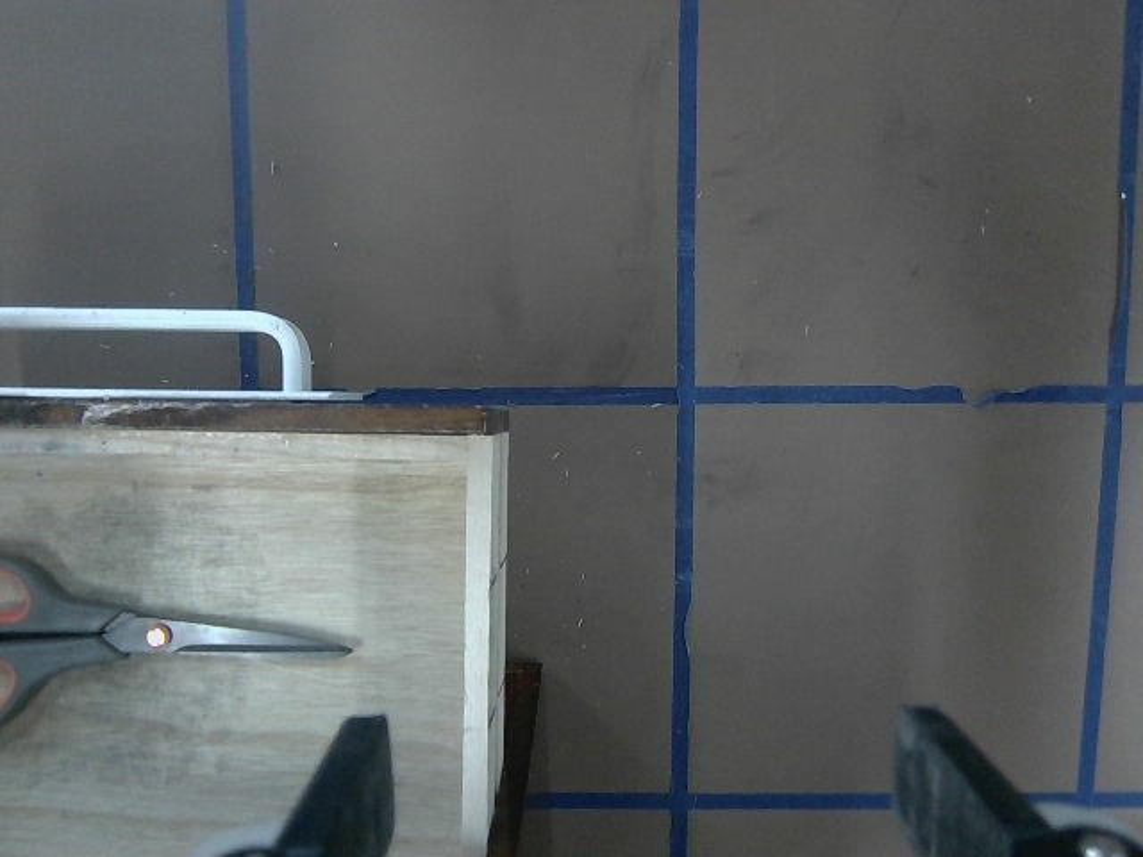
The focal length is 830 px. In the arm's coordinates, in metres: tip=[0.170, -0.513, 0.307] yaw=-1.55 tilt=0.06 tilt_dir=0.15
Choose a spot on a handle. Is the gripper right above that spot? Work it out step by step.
Handle: at (13, 316)
Where the gripper would land: (606, 508)
Error right in the picture ≈ -0.228 m
Error up in the picture ≈ 0.100 m
Picture right, in the arm's axes = (cos(yaw), sin(yaw)) = (cos(-1.55), sin(-1.55)) = (0.021, -1.000)
Picture up, in the arm's axes = (-sin(yaw), cos(yaw)) = (1.000, 0.021)
Move = error right × picture right + error up × picture up = -0.228 × (0.021, -1.000) + 0.100 × (1.000, 0.021) = (0.095, 0.230) m
Target = tip + move = (0.170, -0.513) + (0.095, 0.230) = (0.265, -0.283) m
Length of the move = √(0.095² + 0.230²) = 0.249 m
Lined up (within 0.02 m)? 0.249 ≥ 0.02, so no
